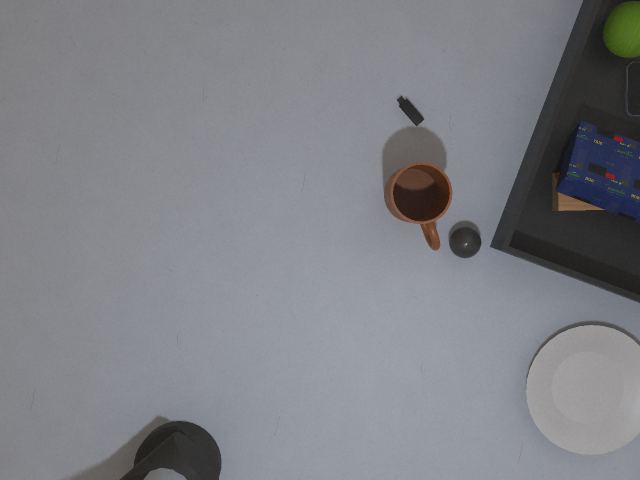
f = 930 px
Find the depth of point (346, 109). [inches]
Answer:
Around 46.1 inches.
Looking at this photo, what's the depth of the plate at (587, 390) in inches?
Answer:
I'd estimate 46.4 inches.
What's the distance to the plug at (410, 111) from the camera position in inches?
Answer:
About 45.7 inches from the camera.
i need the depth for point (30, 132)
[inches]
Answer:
Roughly 46.1 inches.
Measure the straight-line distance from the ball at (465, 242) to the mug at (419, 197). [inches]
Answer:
Approximately 3.3 inches.
